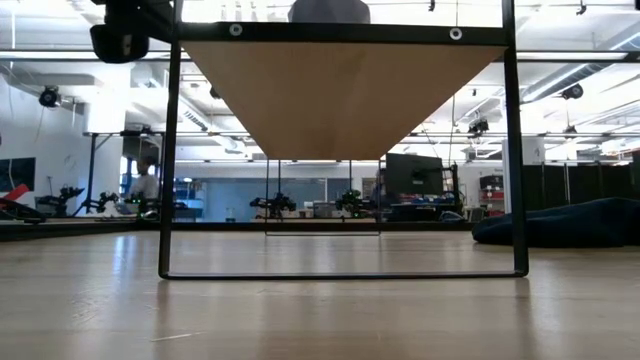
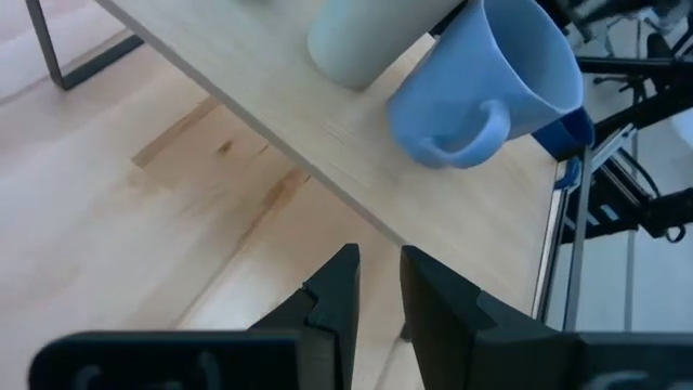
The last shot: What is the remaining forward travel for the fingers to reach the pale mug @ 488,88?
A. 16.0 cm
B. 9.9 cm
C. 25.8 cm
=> B.
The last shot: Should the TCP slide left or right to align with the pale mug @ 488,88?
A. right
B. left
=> A.
